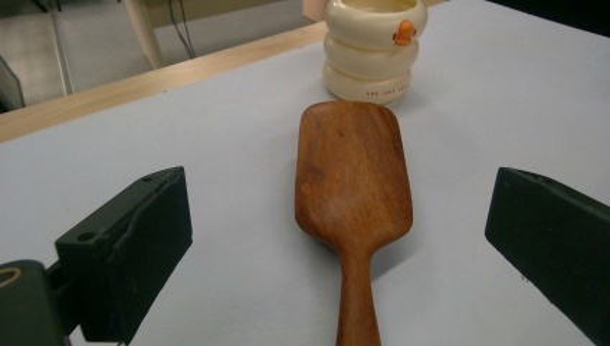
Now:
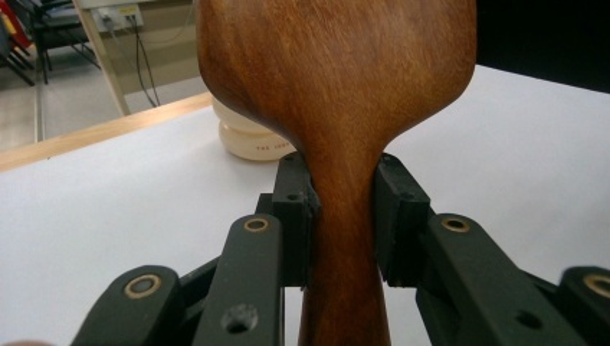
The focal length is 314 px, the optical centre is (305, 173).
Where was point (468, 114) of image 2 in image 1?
[547, 72]
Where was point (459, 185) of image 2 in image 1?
[546, 137]
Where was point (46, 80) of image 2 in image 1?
[59, 6]
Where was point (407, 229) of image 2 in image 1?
on the gripper
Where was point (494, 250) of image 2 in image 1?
on the gripper
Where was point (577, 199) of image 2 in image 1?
out of view
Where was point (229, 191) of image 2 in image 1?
hidden
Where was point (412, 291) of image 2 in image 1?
hidden
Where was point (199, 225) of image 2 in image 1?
hidden
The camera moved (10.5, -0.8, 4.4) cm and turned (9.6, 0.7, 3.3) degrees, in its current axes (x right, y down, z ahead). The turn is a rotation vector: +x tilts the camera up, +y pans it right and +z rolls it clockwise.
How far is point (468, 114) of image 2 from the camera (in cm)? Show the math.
Same point in image 1: (547, 72)
Lens distortion: small
With the camera's turn undone = (547, 72) rotated by (-9.6, -0.7, -3.3) degrees = (527, 115)
Parallax in x = 527 - 468 = 59 px
Pixels from centre = 527 - 305 = 222 px
Depth = (focal length · move right - pixels from centre · move ahead) / parallax = (314 · 10.5 - 222 · 4.4) / 59 = (3297 - 976.8) / 59 = 2320.2 / 59 = 39.3 cm
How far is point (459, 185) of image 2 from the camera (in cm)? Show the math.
Same point in image 1: (546, 137)
Lens distortion: small
With the camera's turn undone = (546, 137) rotated by (-9.6, -0.7, -3.3) degrees = (537, 176)
Parallax in x = 537 - 459 = 78 px
Pixels from centre = 537 - 305 = 232 px
Depth = (focal length · move right - pixels from centre · move ahead) / parallax = (314 · 10.5 - 232 · 4.4) / 78 = (3297 - 1020.8) / 78 = 2276.2 / 78 = 29.2 cm
